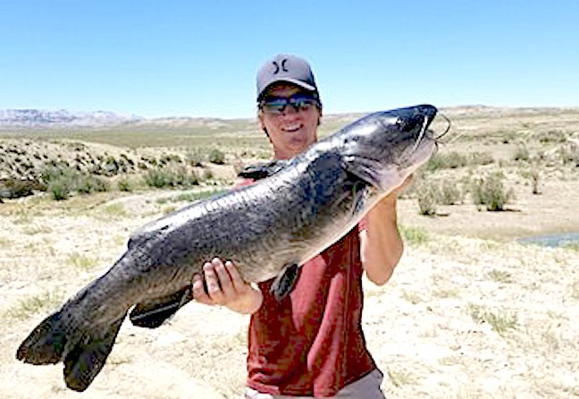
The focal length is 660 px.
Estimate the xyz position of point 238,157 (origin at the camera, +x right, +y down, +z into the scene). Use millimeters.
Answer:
(-3700, -3057, 47219)

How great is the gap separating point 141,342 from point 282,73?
4950 mm

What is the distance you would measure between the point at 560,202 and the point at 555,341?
1603 centimetres

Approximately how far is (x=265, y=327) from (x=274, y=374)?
0.20m

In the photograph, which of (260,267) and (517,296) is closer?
(260,267)

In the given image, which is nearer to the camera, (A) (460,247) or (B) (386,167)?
(B) (386,167)

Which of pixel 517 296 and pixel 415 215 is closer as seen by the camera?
pixel 517 296

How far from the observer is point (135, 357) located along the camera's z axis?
6.73 metres

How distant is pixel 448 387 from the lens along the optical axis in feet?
19.5

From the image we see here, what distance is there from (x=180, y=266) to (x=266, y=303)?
1.59 ft

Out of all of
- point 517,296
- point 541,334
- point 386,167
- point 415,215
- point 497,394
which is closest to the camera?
point 386,167

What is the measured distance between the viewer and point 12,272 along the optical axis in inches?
408

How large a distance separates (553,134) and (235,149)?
2888 centimetres

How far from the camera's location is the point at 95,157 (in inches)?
1481

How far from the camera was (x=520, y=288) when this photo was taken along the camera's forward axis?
9000 millimetres

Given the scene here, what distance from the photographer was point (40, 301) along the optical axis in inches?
333

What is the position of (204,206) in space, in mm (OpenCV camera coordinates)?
(-331, 26, 2547)

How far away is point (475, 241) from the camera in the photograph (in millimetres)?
13016

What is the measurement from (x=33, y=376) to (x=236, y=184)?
14.0 ft

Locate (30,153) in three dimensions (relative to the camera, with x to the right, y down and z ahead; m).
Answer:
(-13.90, -2.47, 35.22)

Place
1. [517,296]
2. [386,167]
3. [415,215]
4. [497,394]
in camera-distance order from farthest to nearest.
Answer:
[415,215]
[517,296]
[497,394]
[386,167]

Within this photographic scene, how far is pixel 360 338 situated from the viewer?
9.46ft

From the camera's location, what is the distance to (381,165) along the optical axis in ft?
7.97
